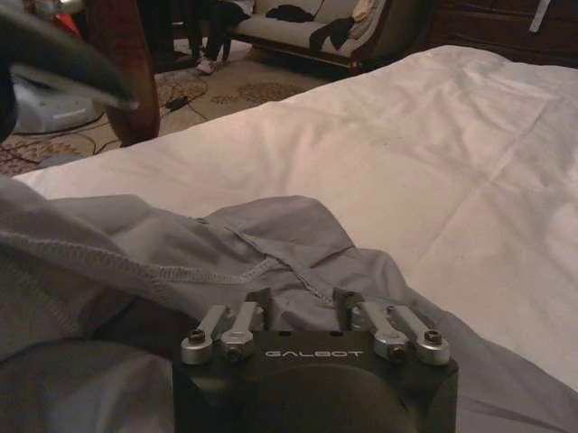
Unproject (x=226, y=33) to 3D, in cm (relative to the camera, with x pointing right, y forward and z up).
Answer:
(-53.7, 324.1, 170.8)

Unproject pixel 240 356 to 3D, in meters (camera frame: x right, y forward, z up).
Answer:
(-0.016, 0.128, -0.050)

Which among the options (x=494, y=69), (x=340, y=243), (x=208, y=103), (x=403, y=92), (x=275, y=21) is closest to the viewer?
(x=340, y=243)

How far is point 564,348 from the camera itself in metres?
0.27

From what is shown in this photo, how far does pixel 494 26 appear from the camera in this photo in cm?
227.9

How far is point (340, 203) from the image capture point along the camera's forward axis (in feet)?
1.33

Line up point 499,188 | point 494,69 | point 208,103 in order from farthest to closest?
1. point 208,103
2. point 494,69
3. point 499,188

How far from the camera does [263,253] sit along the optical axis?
0.895ft

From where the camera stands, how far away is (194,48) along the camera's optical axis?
10.782 feet

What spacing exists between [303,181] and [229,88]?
2.58 m

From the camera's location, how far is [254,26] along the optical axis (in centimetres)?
318.2

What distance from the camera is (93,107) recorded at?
6.485 ft

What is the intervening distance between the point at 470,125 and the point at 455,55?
0.66m

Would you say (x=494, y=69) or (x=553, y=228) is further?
(x=494, y=69)

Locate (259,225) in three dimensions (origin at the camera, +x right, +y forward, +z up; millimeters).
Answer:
(-21, 299, -6)

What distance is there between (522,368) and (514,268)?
0.12 meters

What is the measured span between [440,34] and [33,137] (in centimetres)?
267.6

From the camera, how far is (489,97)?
0.80 metres

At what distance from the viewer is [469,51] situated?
1167mm

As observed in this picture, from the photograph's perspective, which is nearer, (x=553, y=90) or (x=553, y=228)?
(x=553, y=228)

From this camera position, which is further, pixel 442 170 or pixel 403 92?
pixel 403 92

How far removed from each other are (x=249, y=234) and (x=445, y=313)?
0.16 m

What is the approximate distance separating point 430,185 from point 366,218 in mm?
102
